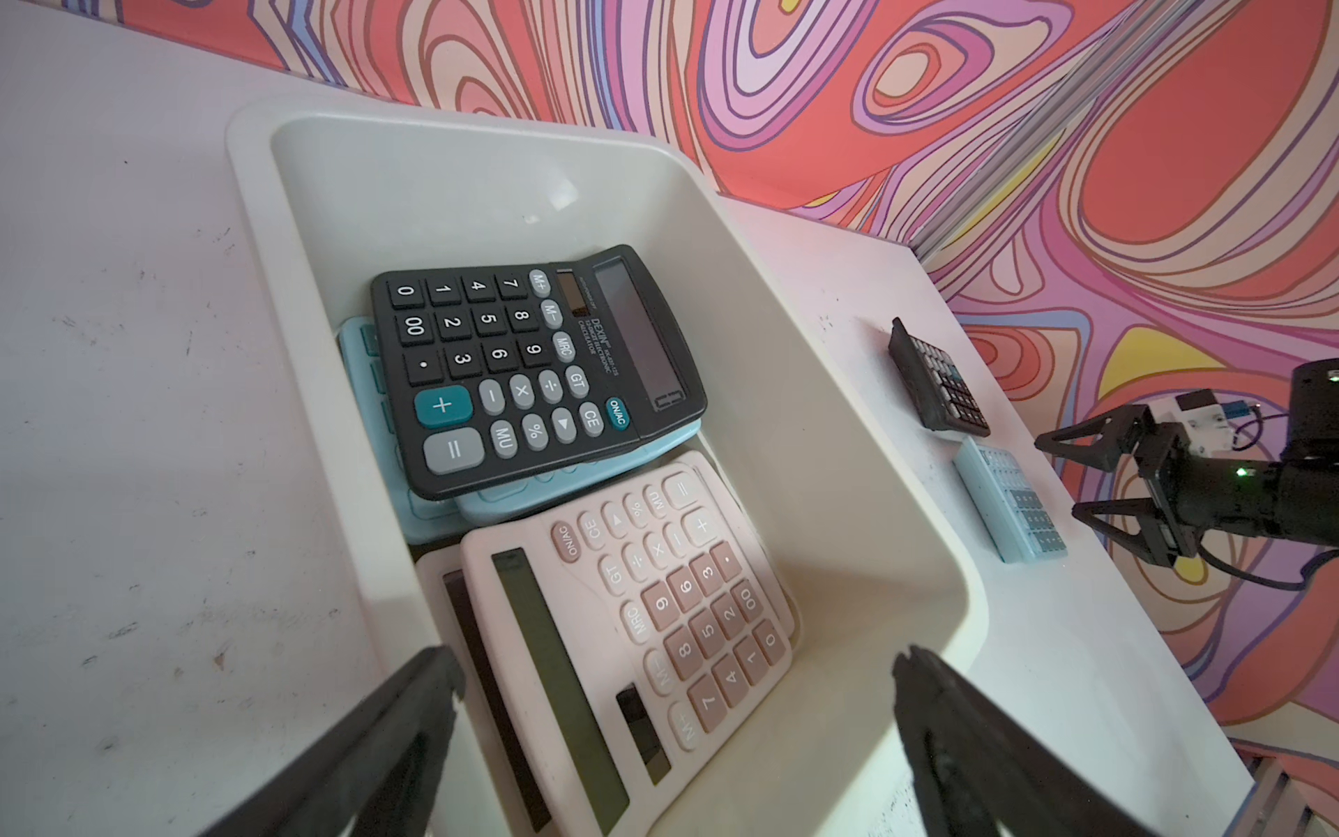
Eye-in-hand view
Judging by the image, which way, down or up, should the black calculator near (541,373) go to reach the white calculator near (634,617)?
A) down
B) up
Answer: A
Does the black calculator near (541,373) span less than 10 cm in width?
A) Yes
B) No
Answer: B
Is the light blue calculator near (429,518) on the right-hand or left-hand side of the white calculator near (634,617) in this picture?
A) left
B) right
Answer: A
Image-space vertical direction of the black calculator near (541,373) relative to the light blue calculator near (429,518): up or down?
A) down
B) up
Answer: B
